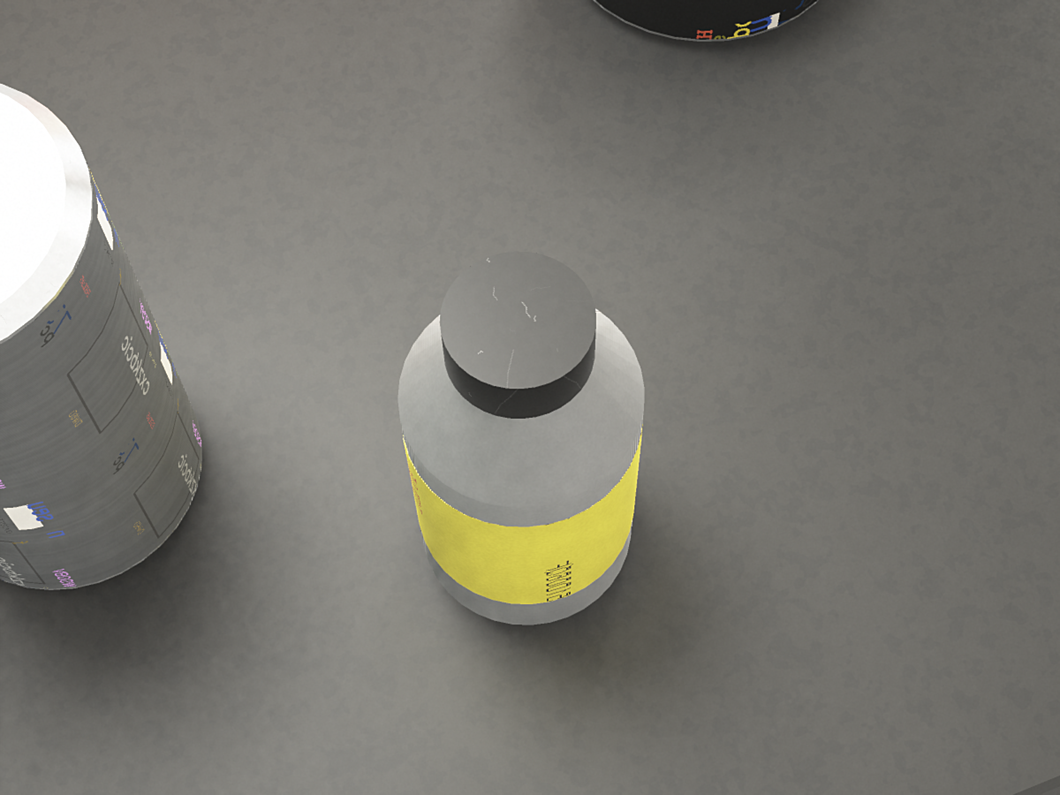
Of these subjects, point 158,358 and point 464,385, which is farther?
point 158,358

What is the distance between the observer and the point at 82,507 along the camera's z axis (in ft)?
1.244

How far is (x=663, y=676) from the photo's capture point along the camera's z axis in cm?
40.6

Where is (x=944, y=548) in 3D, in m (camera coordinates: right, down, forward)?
(0.101, 0.037, 0.420)

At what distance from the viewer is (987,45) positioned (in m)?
0.486

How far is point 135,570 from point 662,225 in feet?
0.536

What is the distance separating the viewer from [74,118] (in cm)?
48.0

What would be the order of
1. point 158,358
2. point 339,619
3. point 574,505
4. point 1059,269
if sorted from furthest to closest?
1. point 1059,269
2. point 339,619
3. point 158,358
4. point 574,505

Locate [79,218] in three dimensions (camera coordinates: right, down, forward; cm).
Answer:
(-8.5, -3.4, 32.4)

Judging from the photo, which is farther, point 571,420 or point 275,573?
point 275,573

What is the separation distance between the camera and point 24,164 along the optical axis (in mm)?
326

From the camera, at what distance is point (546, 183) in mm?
468

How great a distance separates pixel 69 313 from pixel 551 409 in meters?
0.093

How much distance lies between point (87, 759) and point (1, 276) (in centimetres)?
13.5

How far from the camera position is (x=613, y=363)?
0.349 metres

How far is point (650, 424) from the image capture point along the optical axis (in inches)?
17.14

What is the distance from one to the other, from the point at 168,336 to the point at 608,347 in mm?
148
